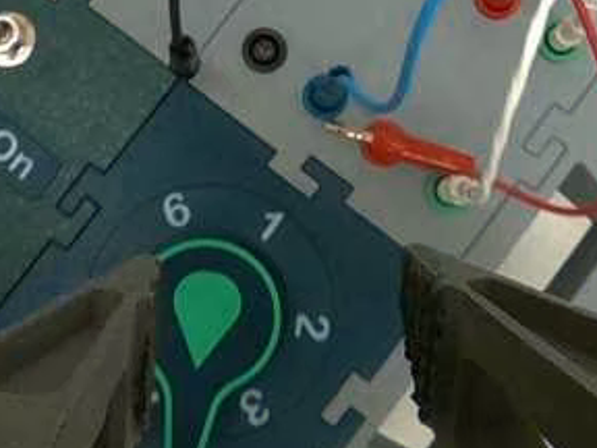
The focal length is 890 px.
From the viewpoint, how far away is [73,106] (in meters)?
0.265

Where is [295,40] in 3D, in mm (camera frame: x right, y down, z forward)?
(-1, -57, 268)

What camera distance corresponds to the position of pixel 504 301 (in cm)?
11.5

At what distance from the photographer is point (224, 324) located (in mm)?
245

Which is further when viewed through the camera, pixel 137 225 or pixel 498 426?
pixel 137 225

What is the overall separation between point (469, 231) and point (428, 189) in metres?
0.018

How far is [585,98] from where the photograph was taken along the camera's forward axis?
0.270 m

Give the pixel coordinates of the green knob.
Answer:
[210,334]

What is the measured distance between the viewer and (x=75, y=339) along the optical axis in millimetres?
102

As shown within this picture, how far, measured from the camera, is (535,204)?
240 mm

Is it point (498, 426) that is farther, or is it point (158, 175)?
point (158, 175)

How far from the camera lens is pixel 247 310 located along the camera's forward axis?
0.245 metres

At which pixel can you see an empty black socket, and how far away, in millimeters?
(262, 52), 266 millimeters

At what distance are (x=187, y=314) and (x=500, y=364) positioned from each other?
0.149 metres

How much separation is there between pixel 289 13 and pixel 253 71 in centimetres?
2.1

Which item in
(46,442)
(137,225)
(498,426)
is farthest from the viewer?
(137,225)

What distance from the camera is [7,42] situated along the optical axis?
260 millimetres

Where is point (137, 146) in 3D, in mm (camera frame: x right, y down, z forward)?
(-49, -24, 266)

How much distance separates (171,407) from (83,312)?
139 millimetres

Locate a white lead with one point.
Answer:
[531,57]
